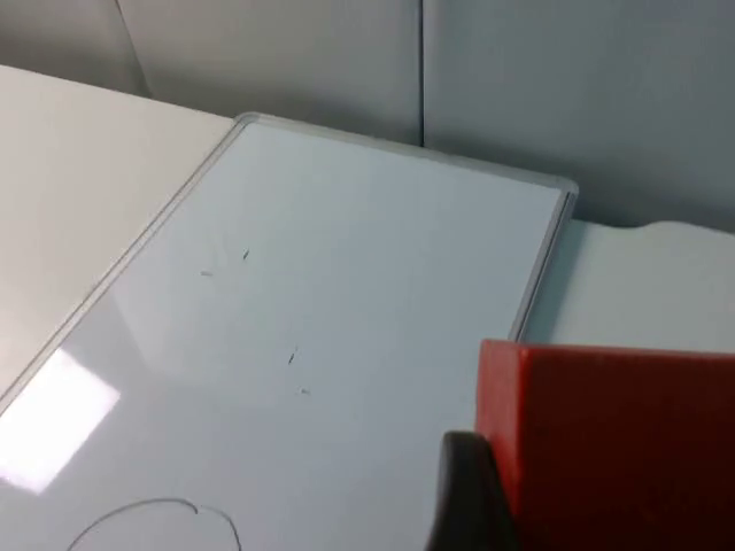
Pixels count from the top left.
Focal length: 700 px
**distance the red cube @ (620, 449) and the whiteboard @ (346, 288)
Use m. No need to be exact.**
0.55 m

**distance the surface at (397, 177) and the circle @ (155, 522)
Use m. No need to be exact.**
0.42 m

**distance the surface at (74, 292) and the surface at (113, 102)
Use m. No need to be exact.**
0.32 m

**distance the surface at (136, 312) and the surface at (721, 195)
Use m. No need to be exact.**
0.57 m

**distance the surface at (371, 293) and the surface at (304, 206)
Use m. No need to be exact.**
0.14 m

**Looking at this photo, is the circle @ (155, 522) farther from the camera than the whiteboard @ (346, 288)?**
No

**Can you tell how far the surface at (304, 206) is from the camera in m? No need to be exact.**
0.72 m

